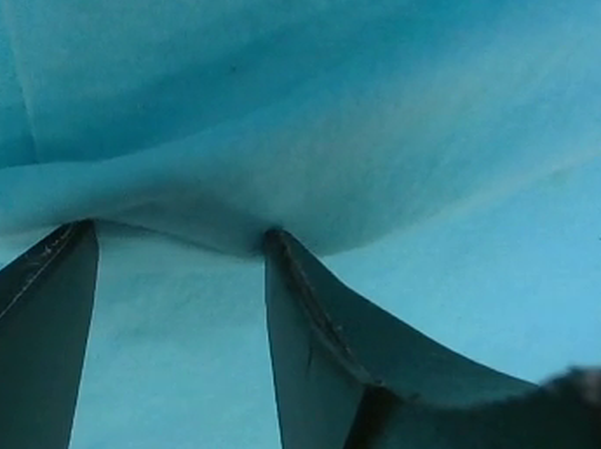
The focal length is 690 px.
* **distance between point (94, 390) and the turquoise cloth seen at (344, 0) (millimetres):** 121
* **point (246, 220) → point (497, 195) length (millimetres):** 60
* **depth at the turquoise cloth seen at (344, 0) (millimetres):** 132
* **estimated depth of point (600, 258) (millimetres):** 192
